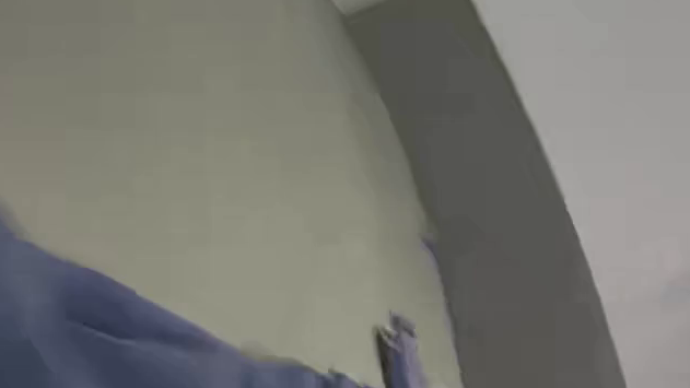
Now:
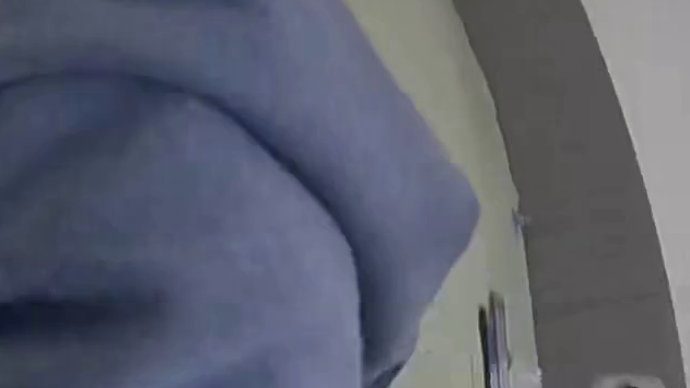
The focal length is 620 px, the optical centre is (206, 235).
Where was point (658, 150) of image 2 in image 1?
[581, 165]
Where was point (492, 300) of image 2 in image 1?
[395, 322]
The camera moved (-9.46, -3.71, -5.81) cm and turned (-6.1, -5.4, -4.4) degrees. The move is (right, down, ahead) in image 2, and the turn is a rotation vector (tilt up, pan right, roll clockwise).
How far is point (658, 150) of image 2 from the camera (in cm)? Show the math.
In image 1: (581, 165)
Lens distortion: too large to triangulate
Estimated depth ≈ 214.1 cm
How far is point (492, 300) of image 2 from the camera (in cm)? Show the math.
In image 1: (395, 322)
Lens distortion: too large to triangulate
Estimated depth ≈ 80.6 cm
